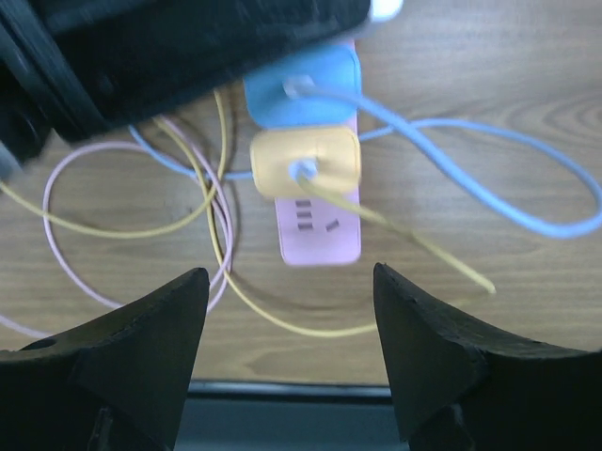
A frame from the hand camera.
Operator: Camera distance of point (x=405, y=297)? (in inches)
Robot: Depth: 4.2 in.
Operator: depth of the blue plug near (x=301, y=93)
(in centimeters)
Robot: Somewhere near 13.1 cm.
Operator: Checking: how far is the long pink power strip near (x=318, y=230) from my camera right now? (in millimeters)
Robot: I'd estimate 197 mm.
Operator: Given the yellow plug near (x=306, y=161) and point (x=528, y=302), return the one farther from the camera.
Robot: I'd go with point (x=528, y=302).
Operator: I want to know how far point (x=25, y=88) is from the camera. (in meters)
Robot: About 0.074 m.
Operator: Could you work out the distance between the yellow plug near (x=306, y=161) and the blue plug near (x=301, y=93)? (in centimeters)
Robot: It comes to 2.4 cm.
